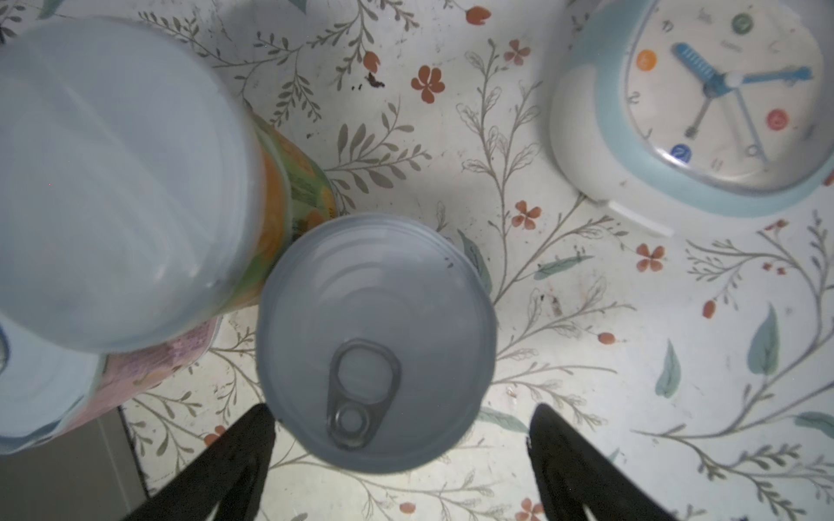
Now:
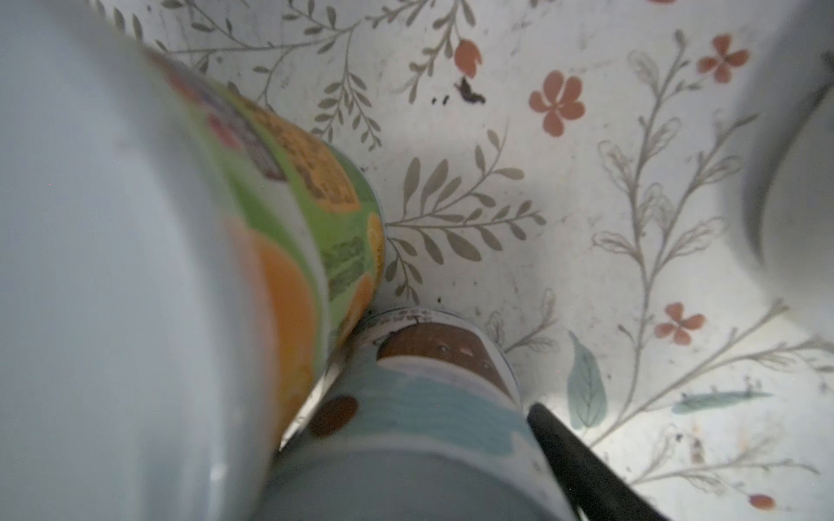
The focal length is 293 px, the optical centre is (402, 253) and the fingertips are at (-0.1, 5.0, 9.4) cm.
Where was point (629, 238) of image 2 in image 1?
[484, 161]
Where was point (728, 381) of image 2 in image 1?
[564, 251]
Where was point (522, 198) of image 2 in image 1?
[415, 143]
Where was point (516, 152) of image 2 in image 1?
[407, 115]
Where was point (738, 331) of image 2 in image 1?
[562, 215]
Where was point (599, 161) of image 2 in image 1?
[458, 116]
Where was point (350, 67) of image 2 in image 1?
[298, 72]
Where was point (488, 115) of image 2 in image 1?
[387, 94]
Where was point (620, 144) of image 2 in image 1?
[469, 104]
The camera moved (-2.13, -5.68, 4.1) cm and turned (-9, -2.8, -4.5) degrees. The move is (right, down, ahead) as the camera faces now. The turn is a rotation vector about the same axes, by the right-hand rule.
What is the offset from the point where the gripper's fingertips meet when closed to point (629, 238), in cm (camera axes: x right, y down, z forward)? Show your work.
Same point in image 1: (484, 161)
Lens distortion: small, but non-square pixels can throw off triangulation
Estimated depth ≈ 9.5 cm
Right of the camera = (x - centre x) * depth / focal length = (629 - 402) * 9.5 / 293 = 7.4 cm
Down from the camera = (y - centre y) * depth / focal length = (238 - 253) * 9.5 / 293 = -0.5 cm
From the fingertips = (right, down, depth) - fingertips = (7.4, -0.5, 9.5) - (-0.1, 5.0, 9.4) = (7.5, -5.5, 0.1) cm
Is that point where the fingertips would close? no
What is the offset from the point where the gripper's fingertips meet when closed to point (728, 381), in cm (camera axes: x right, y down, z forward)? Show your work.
Same point in image 1: (564, 251)
Lens distortion: small
Without the rotation = (564, 251) rotated by (9, 2.8, 4.5) degrees = (587, 218)
Disparity in y = 218 - 381 = -163 px
Pixels from centre = 218 - 253 = -35 px
Depth = (focal length * move down - pixels from centre * move ahead) / disparity = (293 * (-5.68) - (-35) * 4.1) / (-163) = (-1664.24 - (-143.5)) / (-163) = -1520.74 / (-163) = 9.3 cm
Right of the camera ≈ 10.4 cm
Down from the camera ≈ 3.8 cm
From the fingertips = (right, down, depth) - fingertips = (10.4, 3.8, 9.3) - (-0.1, 5.0, 9.4) = (10.5, -1.2, -0.1) cm
Is that point where the fingertips would close? no
